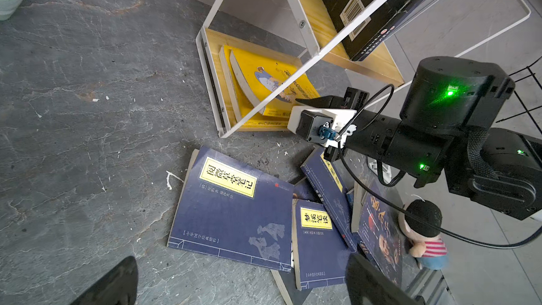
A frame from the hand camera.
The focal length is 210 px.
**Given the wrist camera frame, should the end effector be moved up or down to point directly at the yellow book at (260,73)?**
That's a move up.

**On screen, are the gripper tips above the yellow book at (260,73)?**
No.

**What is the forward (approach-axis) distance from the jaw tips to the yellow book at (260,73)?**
Roughly 13.3 inches ahead of the tips.

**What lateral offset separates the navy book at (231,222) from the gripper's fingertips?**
It's 0.5 inches to the left.

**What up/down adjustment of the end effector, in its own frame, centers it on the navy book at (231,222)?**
You'd move 5.3 inches down.

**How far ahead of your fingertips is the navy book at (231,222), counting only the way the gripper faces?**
Roughly 6.5 inches.

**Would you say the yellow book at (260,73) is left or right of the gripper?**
Easy: right.

